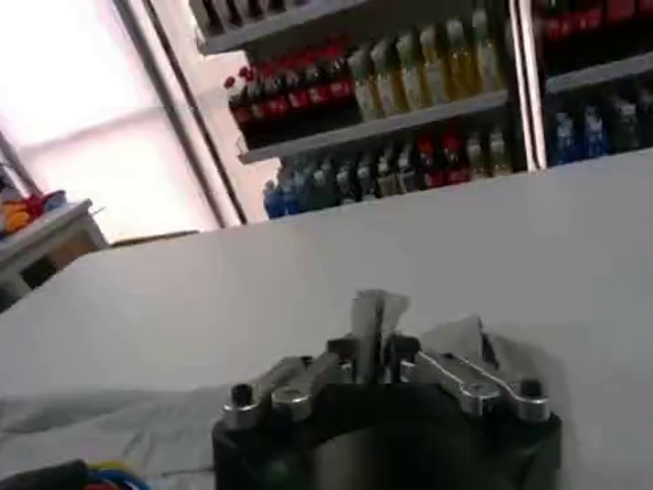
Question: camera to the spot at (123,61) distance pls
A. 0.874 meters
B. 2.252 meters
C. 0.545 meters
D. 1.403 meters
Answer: B. 2.252 meters

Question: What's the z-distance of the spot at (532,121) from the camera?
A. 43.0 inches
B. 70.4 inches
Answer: A. 43.0 inches

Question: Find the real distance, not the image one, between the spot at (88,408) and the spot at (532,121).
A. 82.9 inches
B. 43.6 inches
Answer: B. 43.6 inches

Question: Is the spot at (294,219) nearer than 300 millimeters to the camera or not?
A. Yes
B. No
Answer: B. No

